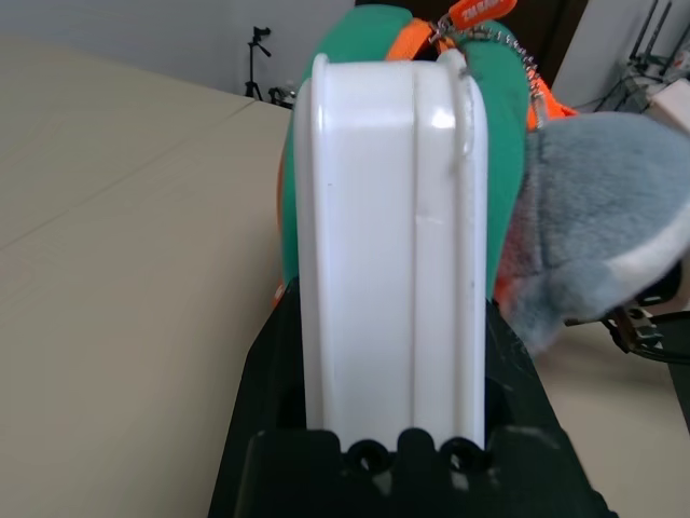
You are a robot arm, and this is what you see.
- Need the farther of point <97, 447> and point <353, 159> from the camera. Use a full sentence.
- In terms of distance to the camera, between point <97, 447> and point <353, 159> the larger belongs to point <97, 447>.
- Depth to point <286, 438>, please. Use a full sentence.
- Point <286, 438> lies at roughly 67 mm from the camera.
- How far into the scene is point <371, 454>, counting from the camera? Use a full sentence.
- The estimated depth of point <371, 454> from the camera is 67 mm.
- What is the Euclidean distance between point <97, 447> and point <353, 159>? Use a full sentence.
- As the crow flies, point <97, 447> to point <353, 159> is 278 mm.
